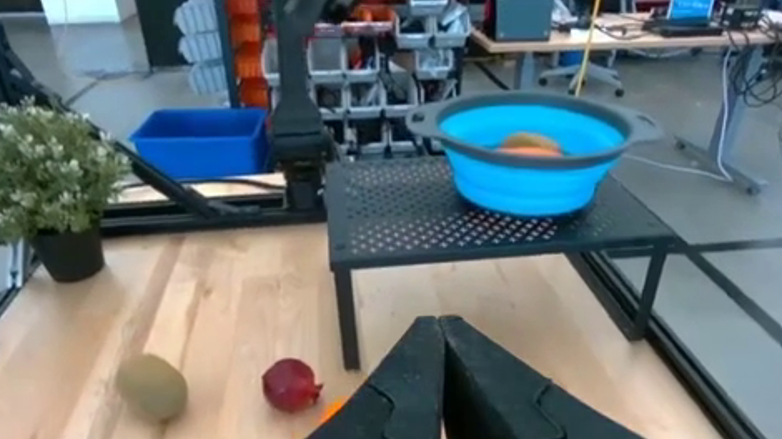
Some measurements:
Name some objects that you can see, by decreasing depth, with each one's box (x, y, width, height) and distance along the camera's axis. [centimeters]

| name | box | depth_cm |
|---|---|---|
| gray storage bin | [178, 33, 45, 30] | 261.8 |
| gray storage bin | [346, 81, 40, 39] | 239.9 |
| gray storage bin | [381, 63, 38, 55] | 238.5 |
| gray storage bin | [414, 48, 40, 32] | 231.6 |
| blue plastic bin | [130, 108, 138, 73] | 229.9 |
| gray storage bin | [346, 52, 33, 31] | 228.5 |
| gray storage bin | [434, 10, 37, 38] | 224.9 |
| gray storage bin | [394, 18, 40, 32] | 223.9 |
| blue colander | [406, 91, 260, 125] | 56.8 |
| red onion | [261, 359, 62, 53] | 48.1 |
| brown potato | [115, 354, 73, 68] | 47.4 |

